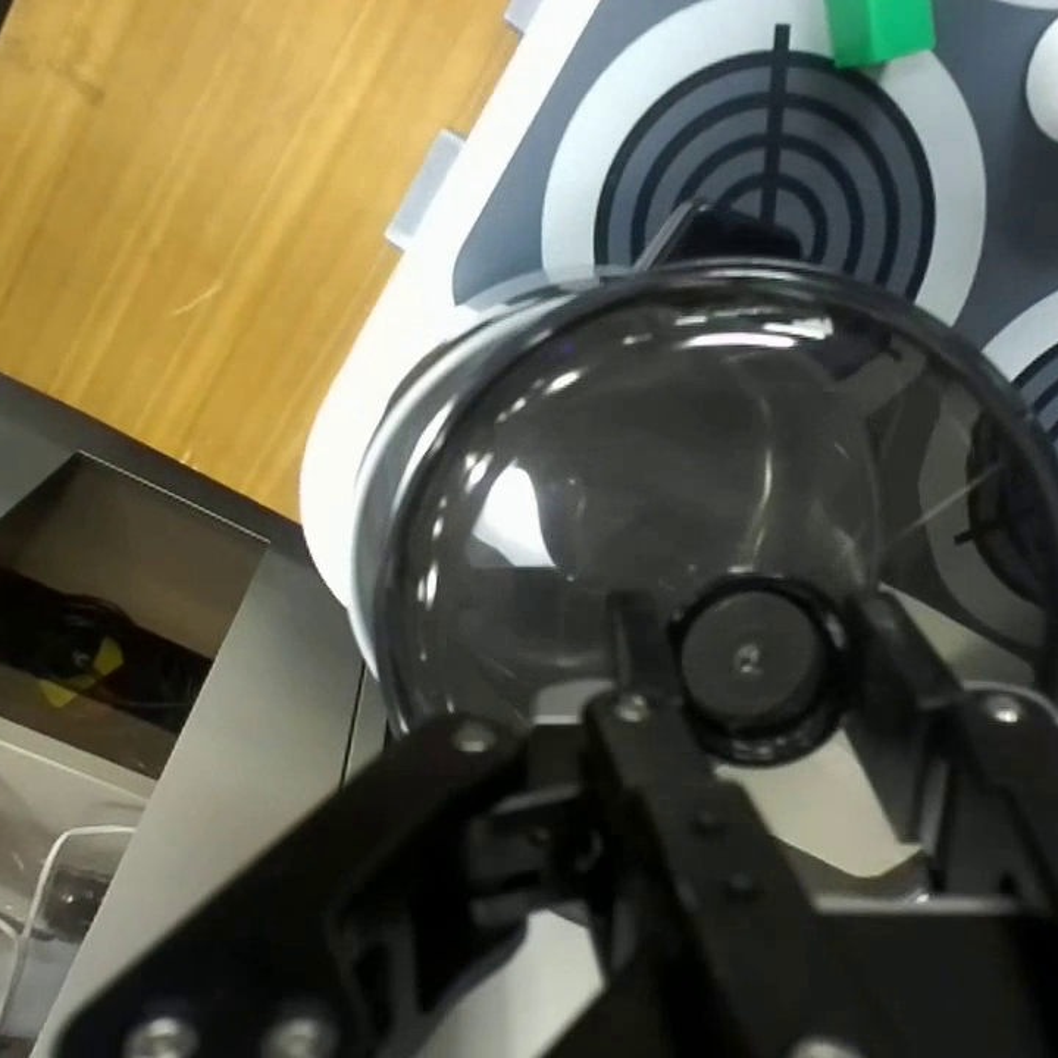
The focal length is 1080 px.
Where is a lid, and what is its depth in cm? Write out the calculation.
Location: (731, 445)
Endpoints: (391, 514), (1056, 470)
Apparent size = √((1056 − 391)² + (514 − 470)²) = 666 px
Actual size ≈ 10.9 cm
Depth = focal length × actual size / apparent size = 1080 × 10.9 / 666 = 17.7 cm
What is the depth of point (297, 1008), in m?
0.08
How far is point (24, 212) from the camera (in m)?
0.77
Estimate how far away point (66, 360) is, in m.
0.81
